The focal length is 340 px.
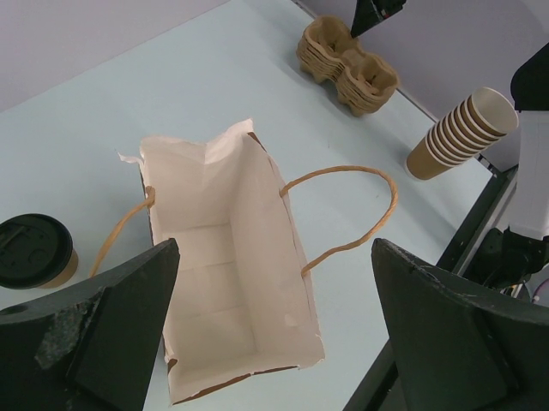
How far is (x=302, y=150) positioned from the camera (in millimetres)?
642

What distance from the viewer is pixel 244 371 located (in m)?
0.23

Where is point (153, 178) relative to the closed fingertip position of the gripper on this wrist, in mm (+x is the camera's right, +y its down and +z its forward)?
(-125, -48, 191)

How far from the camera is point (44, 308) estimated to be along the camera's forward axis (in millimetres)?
75

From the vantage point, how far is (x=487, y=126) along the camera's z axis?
511 mm

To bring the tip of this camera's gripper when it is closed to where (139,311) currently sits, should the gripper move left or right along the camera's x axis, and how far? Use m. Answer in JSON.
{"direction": "left", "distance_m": 0.043}

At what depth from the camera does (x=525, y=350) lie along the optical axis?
0.06 m

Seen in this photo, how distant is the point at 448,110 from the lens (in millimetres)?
808

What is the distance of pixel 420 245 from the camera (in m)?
0.63

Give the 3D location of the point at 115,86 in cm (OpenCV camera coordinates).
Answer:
(-29.0, -21.9, 59.6)

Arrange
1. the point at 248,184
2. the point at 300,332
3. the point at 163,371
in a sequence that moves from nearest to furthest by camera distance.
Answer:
the point at 300,332
the point at 248,184
the point at 163,371

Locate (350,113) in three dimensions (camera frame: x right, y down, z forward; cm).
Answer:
(15.5, -20.2, 71.3)

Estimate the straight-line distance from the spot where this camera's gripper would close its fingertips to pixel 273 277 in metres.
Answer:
0.21

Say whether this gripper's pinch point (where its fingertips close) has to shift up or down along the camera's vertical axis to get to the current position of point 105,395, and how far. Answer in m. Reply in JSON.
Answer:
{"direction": "down", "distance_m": 0.032}

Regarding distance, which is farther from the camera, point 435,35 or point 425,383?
point 435,35

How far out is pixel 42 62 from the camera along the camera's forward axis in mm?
522

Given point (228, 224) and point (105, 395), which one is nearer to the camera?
point (105, 395)

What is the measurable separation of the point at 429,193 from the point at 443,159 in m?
0.10

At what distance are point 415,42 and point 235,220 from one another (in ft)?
2.00

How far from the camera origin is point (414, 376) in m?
0.10

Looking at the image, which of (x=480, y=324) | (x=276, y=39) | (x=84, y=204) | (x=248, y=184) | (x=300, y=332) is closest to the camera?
(x=480, y=324)

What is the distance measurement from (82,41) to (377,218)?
59.5 centimetres

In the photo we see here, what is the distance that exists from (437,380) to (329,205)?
0.53 meters

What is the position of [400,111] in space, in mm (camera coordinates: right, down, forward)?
(278, -218, 754)

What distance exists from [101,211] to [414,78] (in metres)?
0.75

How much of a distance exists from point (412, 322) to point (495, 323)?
4.3 cm

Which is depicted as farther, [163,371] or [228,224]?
[228,224]
